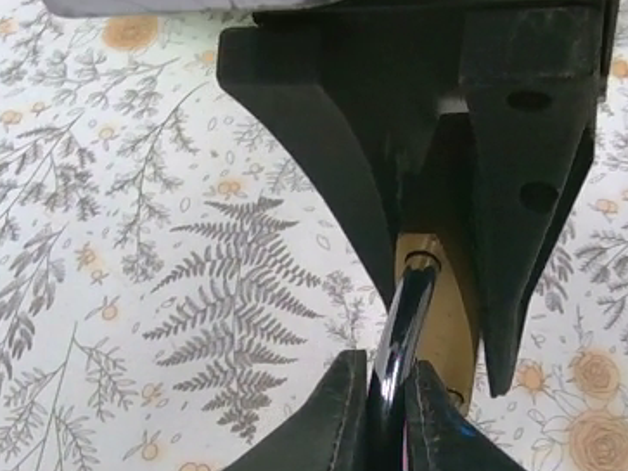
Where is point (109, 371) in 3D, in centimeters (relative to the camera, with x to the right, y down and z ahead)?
(-11.3, 7.6, 38.8)

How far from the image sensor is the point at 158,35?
0.53 meters

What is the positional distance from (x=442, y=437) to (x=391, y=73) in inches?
3.19

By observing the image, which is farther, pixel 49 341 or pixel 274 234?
pixel 274 234

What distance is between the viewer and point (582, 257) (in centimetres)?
41.0

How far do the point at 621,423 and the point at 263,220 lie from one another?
0.24 m

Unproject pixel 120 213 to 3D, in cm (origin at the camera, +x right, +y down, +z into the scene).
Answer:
(-12.0, -1.3, 44.4)

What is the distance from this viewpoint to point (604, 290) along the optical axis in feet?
1.30

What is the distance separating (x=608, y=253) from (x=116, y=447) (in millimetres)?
310

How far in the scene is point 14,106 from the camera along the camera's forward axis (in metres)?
0.49

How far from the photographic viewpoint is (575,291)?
0.40m

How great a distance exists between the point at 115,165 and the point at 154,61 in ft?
0.31

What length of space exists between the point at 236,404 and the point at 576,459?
18.8 cm

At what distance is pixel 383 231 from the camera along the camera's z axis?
6.41 inches

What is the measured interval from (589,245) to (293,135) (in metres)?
0.33

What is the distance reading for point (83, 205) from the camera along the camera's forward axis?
44.8cm

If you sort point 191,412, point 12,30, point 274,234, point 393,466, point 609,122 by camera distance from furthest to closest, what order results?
point 12,30 > point 609,122 > point 274,234 > point 191,412 > point 393,466

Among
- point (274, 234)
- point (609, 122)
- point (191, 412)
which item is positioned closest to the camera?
point (191, 412)

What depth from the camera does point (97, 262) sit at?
0.42 m

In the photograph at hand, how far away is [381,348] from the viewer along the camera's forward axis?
135mm

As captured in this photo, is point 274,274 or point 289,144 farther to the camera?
point 274,274

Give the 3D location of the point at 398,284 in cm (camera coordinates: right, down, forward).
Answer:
(1.9, 1.1, 14.6)
